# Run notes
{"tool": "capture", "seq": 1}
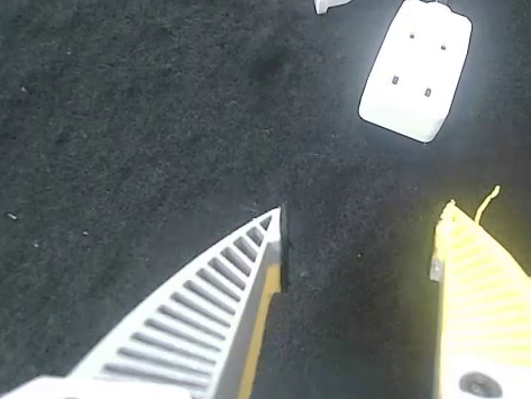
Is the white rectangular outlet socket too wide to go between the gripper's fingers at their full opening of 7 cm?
Nope.
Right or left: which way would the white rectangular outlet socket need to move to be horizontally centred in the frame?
left
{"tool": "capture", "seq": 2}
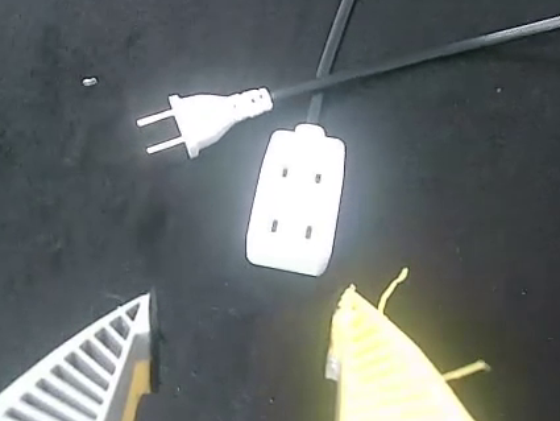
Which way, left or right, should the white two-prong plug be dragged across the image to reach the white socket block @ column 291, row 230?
right
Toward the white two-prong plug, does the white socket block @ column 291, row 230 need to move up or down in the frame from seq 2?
up
